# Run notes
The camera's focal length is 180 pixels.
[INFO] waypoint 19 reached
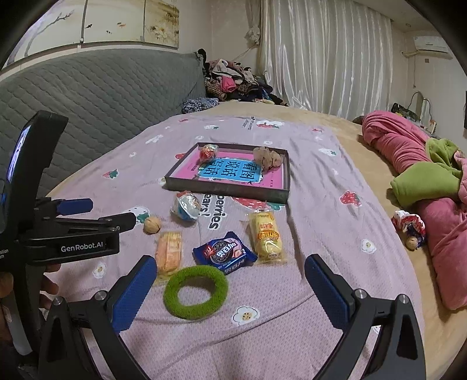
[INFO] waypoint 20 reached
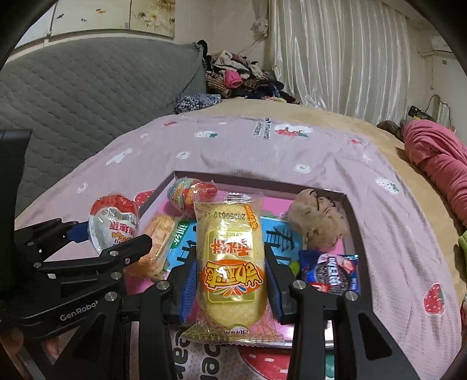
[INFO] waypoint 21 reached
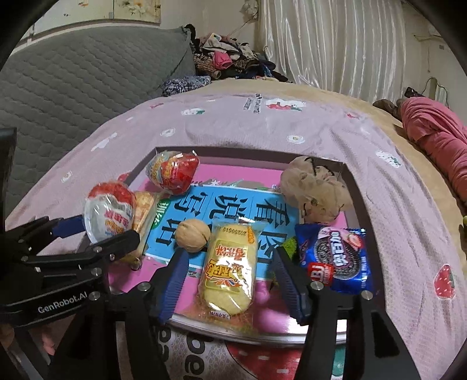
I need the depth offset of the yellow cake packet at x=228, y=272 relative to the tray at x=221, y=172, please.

Approximately -13 cm

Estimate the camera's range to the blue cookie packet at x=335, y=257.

Approximately 11 cm

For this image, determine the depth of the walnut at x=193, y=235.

Approximately 16 cm

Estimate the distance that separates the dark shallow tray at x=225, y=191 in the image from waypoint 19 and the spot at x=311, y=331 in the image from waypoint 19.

Approximately 33 cm

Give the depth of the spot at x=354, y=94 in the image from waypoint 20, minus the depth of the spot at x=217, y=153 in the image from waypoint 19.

105 cm

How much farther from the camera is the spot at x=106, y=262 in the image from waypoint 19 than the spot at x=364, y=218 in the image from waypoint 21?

9 cm

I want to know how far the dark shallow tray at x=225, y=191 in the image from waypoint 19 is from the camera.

Approximately 41 cm

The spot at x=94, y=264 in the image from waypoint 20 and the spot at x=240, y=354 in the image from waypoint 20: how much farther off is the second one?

Approximately 4 cm

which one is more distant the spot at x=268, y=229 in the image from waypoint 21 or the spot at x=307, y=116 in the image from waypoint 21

The spot at x=307, y=116 in the image from waypoint 21

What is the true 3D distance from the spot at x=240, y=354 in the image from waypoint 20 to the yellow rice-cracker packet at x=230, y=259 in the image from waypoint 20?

Approximately 11 cm

